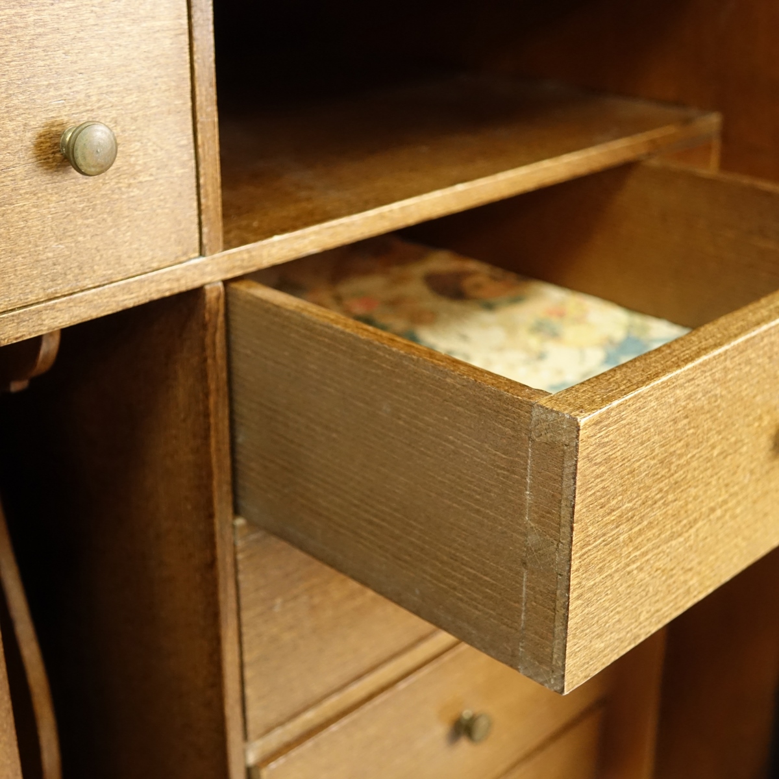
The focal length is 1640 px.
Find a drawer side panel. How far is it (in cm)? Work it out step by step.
Pixel: (385, 462)
Edge pixels: (229, 293), (522, 615)
Apparent span = √((522 - 229)² + (615 - 293)²) = 435 px
Physical span ≈ 13.5 cm
Distance from the camera = focal length · physical span / apparent span = 1640 · 13.5 / 435 = 50.9 cm
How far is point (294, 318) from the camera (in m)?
0.516
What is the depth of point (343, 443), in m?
0.521
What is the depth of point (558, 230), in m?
0.719
